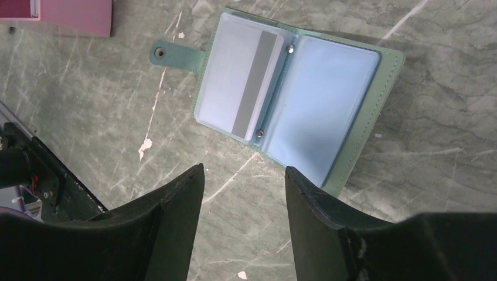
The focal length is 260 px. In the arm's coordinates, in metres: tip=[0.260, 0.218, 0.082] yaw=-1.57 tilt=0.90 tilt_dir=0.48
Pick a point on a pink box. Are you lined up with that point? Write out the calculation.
Pink box: at (80, 17)
Going straight down, the gripper lands at: (281, 157)
Error right in the picture ≈ -0.220 m
Error up in the picture ≈ 0.135 m
Picture right, in the arm's axes = (cos(yaw), sin(yaw)) = (cos(-1.57), sin(-1.57)) = (0.001, -1.000)
Picture up, in the arm's axes = (-sin(yaw), cos(yaw)) = (1.000, 0.001)
Move = error right × picture right + error up × picture up = -0.220 × (0.001, -1.000) + 0.135 × (1.000, 0.001) = (0.135, 0.220) m
Target = tip + move = (0.260, 0.218) + (0.135, 0.220) = (0.395, 0.438) m
Distance to move = √(0.135² + 0.220²) = 0.258 m
Lined up (within 0.02 m)? 0.258 ≥ 0.02, so no
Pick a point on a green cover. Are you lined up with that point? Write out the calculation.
Green cover: at (183, 58)
Going straight down, the gripper lands at: (281, 157)
Error right in the picture ≈ -0.095 m
Error up in the picture ≈ 0.084 m
Picture right, in the arm's axes = (cos(yaw), sin(yaw)) = (cos(-1.57), sin(-1.57)) = (0.001, -1.000)
Picture up, in the arm's axes = (-sin(yaw), cos(yaw)) = (1.000, 0.001)
Move = error right × picture right + error up × picture up = -0.095 × (0.001, -1.000) + 0.084 × (1.000, 0.001) = (0.084, 0.095) m
Target = tip + move = (0.260, 0.218) + (0.084, 0.095) = (0.344, 0.313) m
Distance to move = √(0.084² + 0.095²) = 0.127 m
Lined up (within 0.02 m)? 0.127 ≥ 0.02, so no
